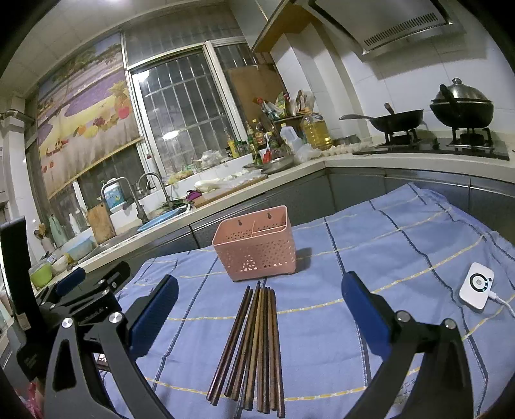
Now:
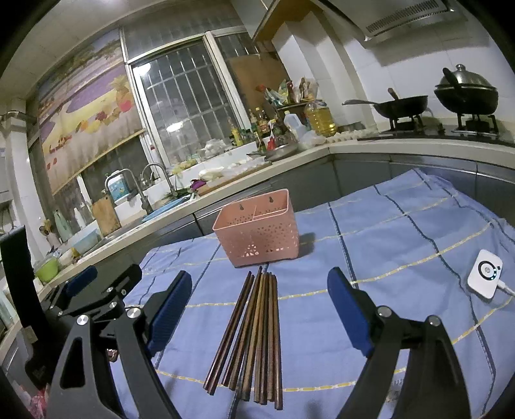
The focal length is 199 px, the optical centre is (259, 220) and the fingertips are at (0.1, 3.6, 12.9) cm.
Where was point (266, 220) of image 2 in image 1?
[265, 237]
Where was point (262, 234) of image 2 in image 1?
[261, 250]
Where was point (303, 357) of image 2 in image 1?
[303, 368]
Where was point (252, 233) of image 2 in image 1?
[251, 249]
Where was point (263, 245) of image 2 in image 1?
[261, 260]
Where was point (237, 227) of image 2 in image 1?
[236, 242]
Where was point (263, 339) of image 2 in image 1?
[264, 352]
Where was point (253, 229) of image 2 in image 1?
[252, 245]
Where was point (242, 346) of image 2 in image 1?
[244, 358]
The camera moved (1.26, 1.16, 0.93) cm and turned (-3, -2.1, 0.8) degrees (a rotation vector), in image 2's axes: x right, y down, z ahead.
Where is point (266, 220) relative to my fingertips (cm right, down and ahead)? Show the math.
Same point in image 1: (265, 237)
Lens distortion: small
Corrected for the turn = (265, 237) rotated by (3, 2.1, -0.8) degrees = (272, 226)
Disparity in x = 272 − 266 = 6 px, too small to triangulate
Estimated depth ≈ 37.0 cm
Right of the camera = (x − centre x) × depth / focal length = (266 − 259) × 37.0 / 199 = 1.3 cm
Down from the camera = (y − centre y) × depth / focal length = (220 − 220) × 37.0 / 199 = 0.0 cm
Offset = (right, down, depth) − fingertips = (1.3, 0.0, 37.0) − (0.1, 3.6, 12.9) = (1.2, -3.6, 24.1) cm
Is that point where the fingertips would close? no
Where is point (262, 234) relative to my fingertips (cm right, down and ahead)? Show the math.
Same point in image 1: (261, 250)
Lens distortion: small
Corrected for the turn = (261, 250) rotated by (3, 2.1, -0.8) degrees = (269, 239)
Disparity in x = 269 − 262 = 7 px, too small to triangulate
Estimated depth ≈ 38.6 cm
Right of the camera = (x − centre x) × depth / focal length = (262 − 259) × 38.6 / 199 = 0.6 cm
Down from the camera = (y − centre y) × depth / focal length = (234 − 220) × 38.6 / 199 = 2.7 cm
Offset = (right, down, depth) − fingertips = (0.6, 2.7, 38.6) − (0.1, 3.6, 12.9) = (0.5, -0.9, 25.7) cm
Is that point where the fingertips would close? no
